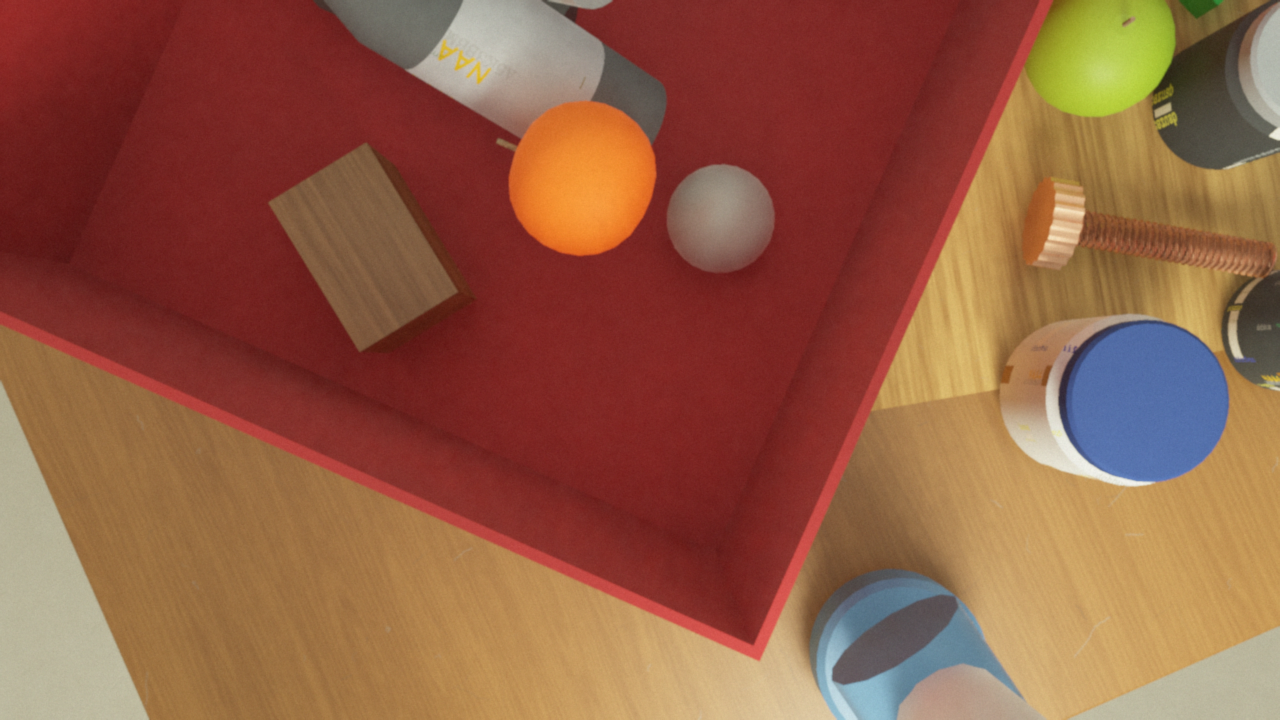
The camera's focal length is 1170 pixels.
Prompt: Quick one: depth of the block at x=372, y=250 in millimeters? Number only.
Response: 578

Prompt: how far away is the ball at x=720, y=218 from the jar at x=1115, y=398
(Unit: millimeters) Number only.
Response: 208

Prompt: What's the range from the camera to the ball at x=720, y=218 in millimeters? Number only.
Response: 590

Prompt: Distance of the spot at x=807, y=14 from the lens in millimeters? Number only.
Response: 646

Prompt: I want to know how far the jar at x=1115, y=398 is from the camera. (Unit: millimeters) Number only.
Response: 548

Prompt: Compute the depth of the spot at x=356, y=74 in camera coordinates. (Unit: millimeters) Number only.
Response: 646

